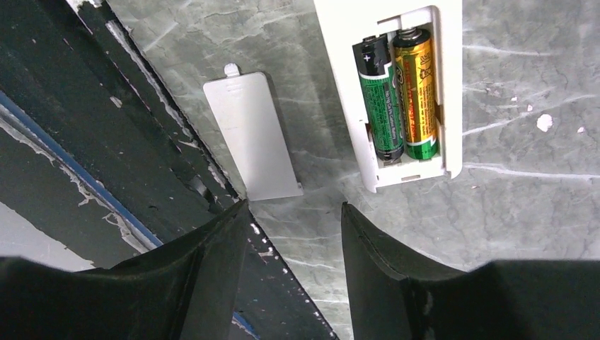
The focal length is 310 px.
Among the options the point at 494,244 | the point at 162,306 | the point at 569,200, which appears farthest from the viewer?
the point at 494,244

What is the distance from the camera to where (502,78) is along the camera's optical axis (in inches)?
4.23

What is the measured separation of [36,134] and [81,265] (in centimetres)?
10.4

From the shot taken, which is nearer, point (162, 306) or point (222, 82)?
point (162, 306)

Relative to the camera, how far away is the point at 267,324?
9.63 inches

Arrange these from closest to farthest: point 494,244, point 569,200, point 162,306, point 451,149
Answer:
1. point 162,306
2. point 451,149
3. point 569,200
4. point 494,244

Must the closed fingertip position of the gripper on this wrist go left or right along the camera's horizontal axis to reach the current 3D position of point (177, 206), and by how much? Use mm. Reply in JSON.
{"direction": "left", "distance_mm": 60}

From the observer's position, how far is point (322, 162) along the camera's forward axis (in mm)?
136

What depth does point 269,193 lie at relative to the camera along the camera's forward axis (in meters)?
0.15

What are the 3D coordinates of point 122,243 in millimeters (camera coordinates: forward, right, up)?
(172, -104, -42)

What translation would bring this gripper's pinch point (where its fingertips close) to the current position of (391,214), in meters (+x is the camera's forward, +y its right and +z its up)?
(0.007, 0.049, -0.005)

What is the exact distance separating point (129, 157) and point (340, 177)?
0.10 meters

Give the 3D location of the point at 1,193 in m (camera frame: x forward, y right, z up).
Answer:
(0.151, -0.151, -0.012)

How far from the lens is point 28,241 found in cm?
17.9

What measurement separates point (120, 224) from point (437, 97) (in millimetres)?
162

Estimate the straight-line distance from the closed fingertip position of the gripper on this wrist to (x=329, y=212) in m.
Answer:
0.02

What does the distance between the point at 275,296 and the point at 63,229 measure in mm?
135

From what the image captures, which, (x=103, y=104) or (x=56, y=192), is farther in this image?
(x=56, y=192)

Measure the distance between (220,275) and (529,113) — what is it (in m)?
0.13

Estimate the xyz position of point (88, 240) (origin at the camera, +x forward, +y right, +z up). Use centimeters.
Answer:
(17.3, -12.3, -4.1)

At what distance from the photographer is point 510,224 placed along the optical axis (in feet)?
0.51

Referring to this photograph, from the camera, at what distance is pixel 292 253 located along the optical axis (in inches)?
7.15

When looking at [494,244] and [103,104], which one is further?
[494,244]

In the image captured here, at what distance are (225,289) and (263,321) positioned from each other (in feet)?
0.52

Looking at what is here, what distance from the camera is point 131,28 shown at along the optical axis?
0.10 meters

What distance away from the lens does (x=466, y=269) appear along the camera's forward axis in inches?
7.26

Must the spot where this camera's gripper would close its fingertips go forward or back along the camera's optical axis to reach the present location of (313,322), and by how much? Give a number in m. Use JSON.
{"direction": "forward", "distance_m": 0.091}
